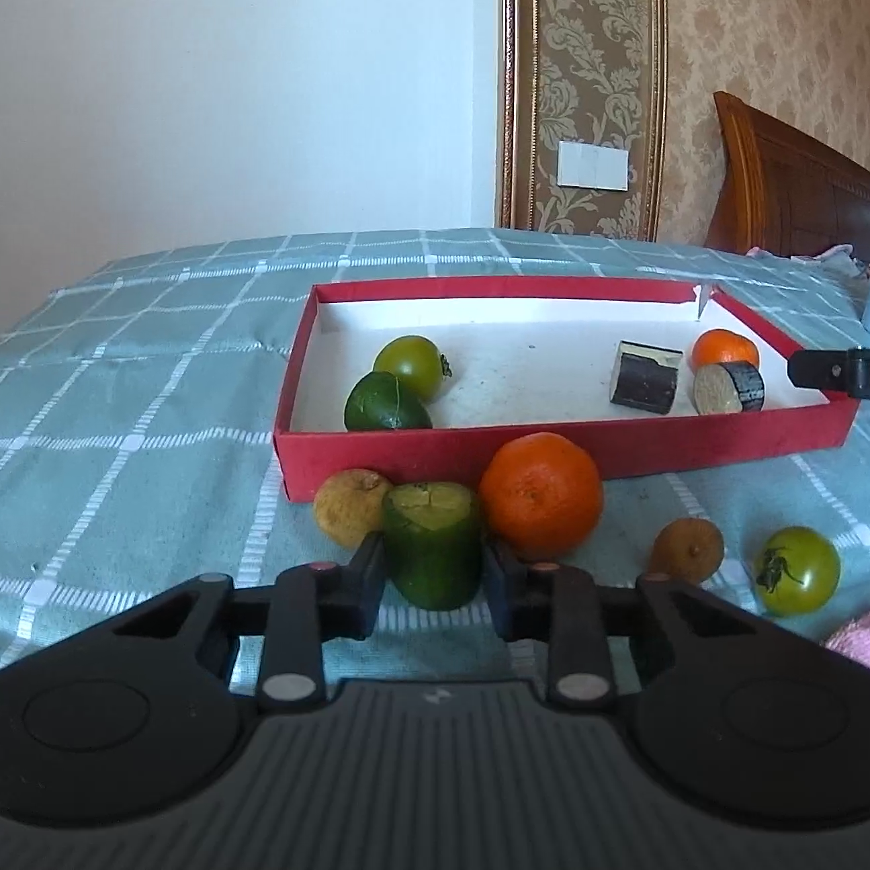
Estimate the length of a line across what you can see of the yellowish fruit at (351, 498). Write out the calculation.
Physical size ≈ 2.8 cm
Opposite edges: (340, 546), (359, 468)
Size in the image = √((359 − 340)² + (546 − 468)²) = 80 px
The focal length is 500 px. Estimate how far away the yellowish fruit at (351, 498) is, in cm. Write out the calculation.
Distance from the camera = focal length × physical size ÷ size in the image = 500 × 2.8 ÷ 80 = 17.5 cm
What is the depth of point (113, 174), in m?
0.646
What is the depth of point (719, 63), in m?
0.861
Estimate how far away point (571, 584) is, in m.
0.093
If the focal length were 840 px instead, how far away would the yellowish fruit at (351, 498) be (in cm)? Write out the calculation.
Distance from the camera = focal length × physical size ÷ size in the image = 840 × 2.8 ÷ 80 = 29.4 cm
